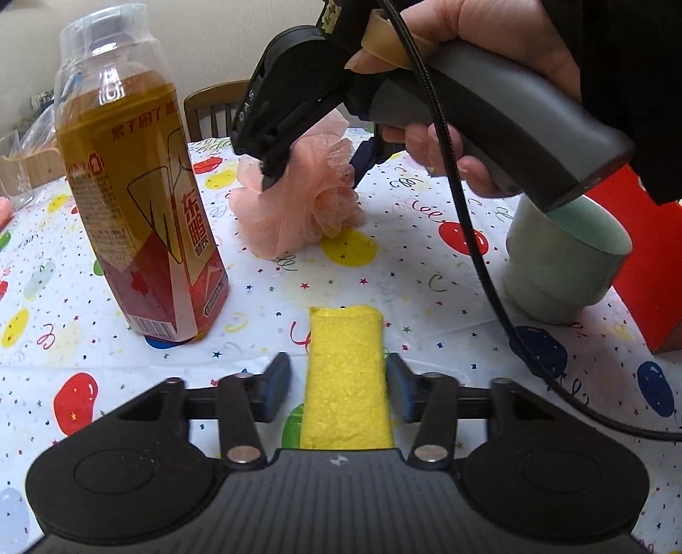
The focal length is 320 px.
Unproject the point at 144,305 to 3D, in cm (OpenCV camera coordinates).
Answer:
(-10.6, 1.2, 15.3)

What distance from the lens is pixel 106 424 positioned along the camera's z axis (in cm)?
5.8

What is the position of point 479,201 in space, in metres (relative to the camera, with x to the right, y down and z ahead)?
(0.156, -0.091, 0.319)

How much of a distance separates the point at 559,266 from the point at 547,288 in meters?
0.020

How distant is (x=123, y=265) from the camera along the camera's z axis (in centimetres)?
13.4

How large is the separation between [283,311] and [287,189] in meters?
0.081

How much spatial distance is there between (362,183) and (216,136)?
0.930 meters

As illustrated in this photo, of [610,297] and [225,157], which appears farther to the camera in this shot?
[225,157]

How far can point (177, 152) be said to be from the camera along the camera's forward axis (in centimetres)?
12.8

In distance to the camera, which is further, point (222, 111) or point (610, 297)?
point (222, 111)

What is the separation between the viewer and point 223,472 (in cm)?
5.5

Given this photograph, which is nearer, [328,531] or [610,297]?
[328,531]

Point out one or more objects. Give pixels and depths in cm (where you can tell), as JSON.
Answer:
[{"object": "red box", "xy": [648, 264]}, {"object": "pouf", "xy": [299, 209], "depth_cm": 22.0}, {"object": "pale green cup", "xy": [563, 264], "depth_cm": 15.3}, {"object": "yellow sponge", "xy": [348, 375], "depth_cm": 13.9}]

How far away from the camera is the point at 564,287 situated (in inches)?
6.29

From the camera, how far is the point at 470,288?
215 millimetres

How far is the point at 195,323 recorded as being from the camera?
0.173m

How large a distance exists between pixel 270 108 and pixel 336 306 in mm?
128

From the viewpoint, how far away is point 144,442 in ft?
0.182
